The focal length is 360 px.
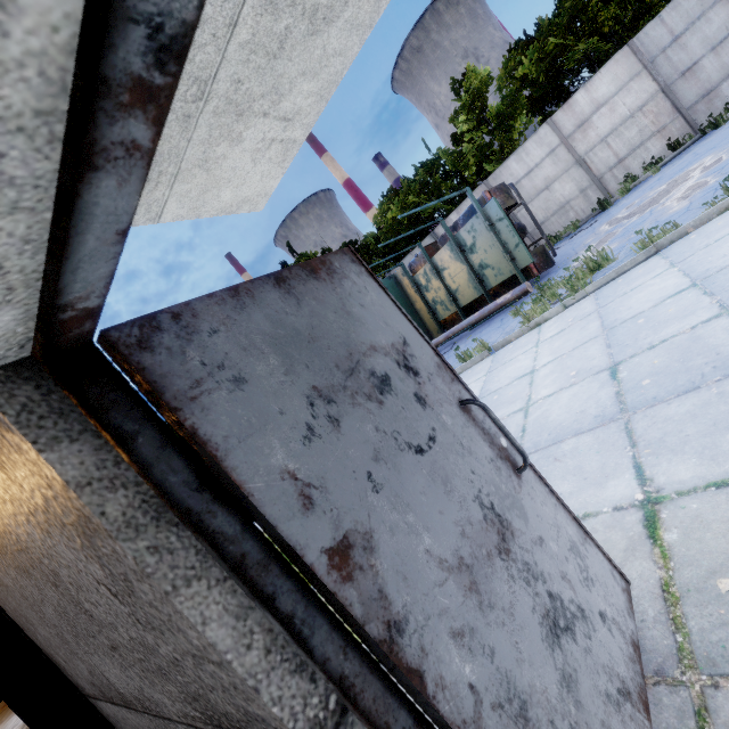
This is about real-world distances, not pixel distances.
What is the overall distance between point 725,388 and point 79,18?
3.60m

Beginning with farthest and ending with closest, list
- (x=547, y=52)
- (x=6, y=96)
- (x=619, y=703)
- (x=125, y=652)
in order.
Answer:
(x=547, y=52), (x=619, y=703), (x=125, y=652), (x=6, y=96)

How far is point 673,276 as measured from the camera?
460 cm

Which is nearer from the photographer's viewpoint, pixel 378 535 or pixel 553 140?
pixel 378 535

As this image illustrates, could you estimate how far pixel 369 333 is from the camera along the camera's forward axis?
147 cm

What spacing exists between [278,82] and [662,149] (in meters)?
16.1

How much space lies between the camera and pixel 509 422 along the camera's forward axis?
4.44m

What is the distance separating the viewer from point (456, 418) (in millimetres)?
1563

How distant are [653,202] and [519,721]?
11.1 m

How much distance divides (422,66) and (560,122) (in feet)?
276

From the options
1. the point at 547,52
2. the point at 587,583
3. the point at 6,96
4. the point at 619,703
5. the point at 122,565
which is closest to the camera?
the point at 6,96

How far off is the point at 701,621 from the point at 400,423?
5.40ft

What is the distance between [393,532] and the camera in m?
1.04

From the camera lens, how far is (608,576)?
67.8 inches

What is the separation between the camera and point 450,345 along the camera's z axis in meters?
11.6

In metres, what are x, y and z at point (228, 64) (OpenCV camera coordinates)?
(-0.47, -1.03, 1.25)

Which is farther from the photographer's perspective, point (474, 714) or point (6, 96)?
point (474, 714)

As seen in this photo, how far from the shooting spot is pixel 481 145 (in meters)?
14.7

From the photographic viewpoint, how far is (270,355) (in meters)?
1.08

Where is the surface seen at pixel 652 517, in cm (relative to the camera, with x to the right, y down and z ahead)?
(169, 90, 214)

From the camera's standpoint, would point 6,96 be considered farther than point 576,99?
No

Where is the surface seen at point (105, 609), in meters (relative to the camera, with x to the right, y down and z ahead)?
(-0.72, 0.68, 1.01)

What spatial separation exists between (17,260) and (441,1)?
101 meters
